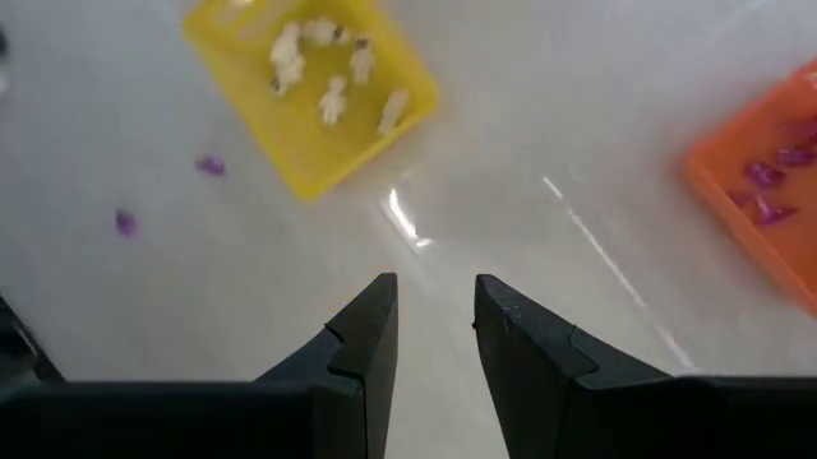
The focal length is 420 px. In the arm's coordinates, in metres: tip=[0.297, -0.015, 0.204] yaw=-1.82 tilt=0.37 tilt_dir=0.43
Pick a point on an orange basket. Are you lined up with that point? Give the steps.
Orange basket: at (742, 151)
Where the gripper would land: (485, 232)
Error right in the image ≈ 0.167 m
Error up in the image ≈ 0.058 m
Image right, in the arm's axes = (cos(yaw), sin(yaw)) = (cos(-1.82), sin(-1.82)) = (-0.247, -0.969)
Image up, in the arm's axes = (-sin(yaw), cos(yaw)) = (0.969, -0.247)
Move = error right × image right + error up × image up = 0.167 × (-0.247, -0.969) + 0.058 × (0.969, -0.247) = (0.015, -0.176) m
Goal = tip + move = (0.297, -0.015) + (0.015, -0.176) = (0.312, -0.191) m
Distance to move = √(0.015² + (-0.176)²) = 0.177 m
Lined up (within 0.02 m)? 0.177 ≥ 0.02, so no
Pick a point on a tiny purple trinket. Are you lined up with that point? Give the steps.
Tiny purple trinket: at (772, 214)
Where the gripper would land: (485, 232)
Error right in the image ≈ 0.188 m
Error up in the image ≈ 0.016 m
Image right, in the arm's axes = (cos(yaw), sin(yaw)) = (cos(-1.82), sin(-1.82)) = (-0.247, -0.969)
Image up, in the arm's axes = (-sin(yaw), cos(yaw)) = (0.969, -0.247)
Move = error right × image right + error up × image up = 0.188 × (-0.247, -0.969) + 0.016 × (0.969, -0.247) = (-0.031, -0.186) m
Goal = tip + move = (0.297, -0.015) + (-0.031, -0.186) = (0.266, -0.201) m
Distance to move = √((-0.031)² + (-0.186)²) = 0.189 m
Lined up (within 0.02 m)? 0.189 ≥ 0.02, so no
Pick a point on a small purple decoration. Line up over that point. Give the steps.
Small purple decoration: at (767, 177)
Where the gripper would land: (485, 232)
Error right in the image ≈ 0.183 m
Error up in the image ≈ 0.040 m
Image right, in the arm's axes = (cos(yaw), sin(yaw)) = (cos(-1.82), sin(-1.82)) = (-0.247, -0.969)
Image up, in the arm's axes = (-sin(yaw), cos(yaw)) = (0.969, -0.247)
Move = error right × image right + error up × image up = 0.183 × (-0.247, -0.969) + 0.040 × (0.969, -0.247) = (-0.006, -0.187) m
Goal = tip + move = (0.297, -0.015) + (-0.006, -0.187) = (0.291, -0.202) m
Distance to move = √((-0.006)² + (-0.187)²) = 0.187 m
Lined up before the move (within 0.02 m)? 0.187 ≥ 0.02, so no
